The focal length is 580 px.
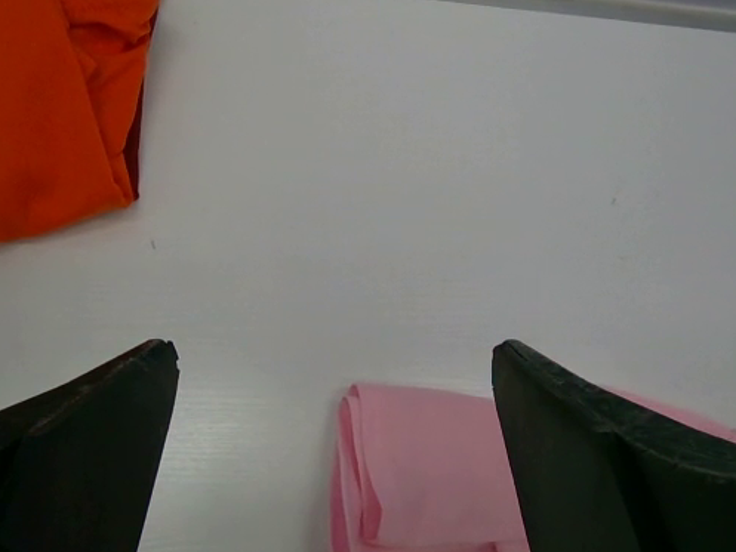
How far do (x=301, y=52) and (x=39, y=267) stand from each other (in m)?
0.258

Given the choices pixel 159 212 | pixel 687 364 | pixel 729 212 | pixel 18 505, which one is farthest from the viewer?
pixel 729 212

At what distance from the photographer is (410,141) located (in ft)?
1.524

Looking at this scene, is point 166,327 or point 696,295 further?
point 696,295

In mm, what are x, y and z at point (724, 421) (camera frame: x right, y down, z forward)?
(268, 109, 434)

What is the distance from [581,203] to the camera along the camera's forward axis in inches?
18.69

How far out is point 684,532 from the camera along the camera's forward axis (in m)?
0.063

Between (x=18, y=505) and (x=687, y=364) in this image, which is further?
(x=687, y=364)

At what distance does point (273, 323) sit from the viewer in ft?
1.300

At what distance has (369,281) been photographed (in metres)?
0.419

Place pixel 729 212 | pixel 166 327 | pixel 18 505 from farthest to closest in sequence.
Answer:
pixel 729 212, pixel 166 327, pixel 18 505

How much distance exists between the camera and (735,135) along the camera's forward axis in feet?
1.738

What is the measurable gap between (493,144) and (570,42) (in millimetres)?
142

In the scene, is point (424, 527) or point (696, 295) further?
point (696, 295)

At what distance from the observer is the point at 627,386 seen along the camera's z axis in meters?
0.429

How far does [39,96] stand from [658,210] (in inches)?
18.51

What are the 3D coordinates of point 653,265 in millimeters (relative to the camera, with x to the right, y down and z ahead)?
(230, -8, 468)

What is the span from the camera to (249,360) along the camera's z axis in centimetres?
38.5

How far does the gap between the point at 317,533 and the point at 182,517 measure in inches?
3.28

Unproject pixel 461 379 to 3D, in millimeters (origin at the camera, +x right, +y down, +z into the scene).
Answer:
(65, 73, 408)

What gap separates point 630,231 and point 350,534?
324mm

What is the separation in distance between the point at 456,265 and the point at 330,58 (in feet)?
0.656

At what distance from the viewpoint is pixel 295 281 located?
0.409 metres
